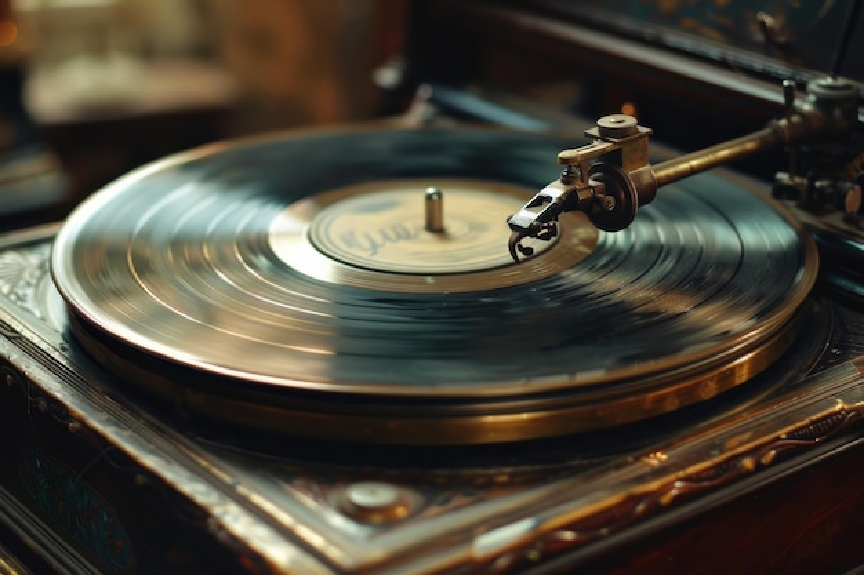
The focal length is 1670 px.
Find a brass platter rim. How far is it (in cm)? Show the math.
Location: (494, 389)
Opposite edges: (75, 312), (776, 356)
Apparent span = √((776 - 75)² + (356 - 312)²) = 702 px
Real span ≈ 27.0 cm
Depth = focal length · real span / apparent span = 1670 · 27.0 / 702 = 64.2 cm
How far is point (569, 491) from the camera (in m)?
0.585
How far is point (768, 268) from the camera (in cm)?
69.3
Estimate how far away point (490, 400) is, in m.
0.600
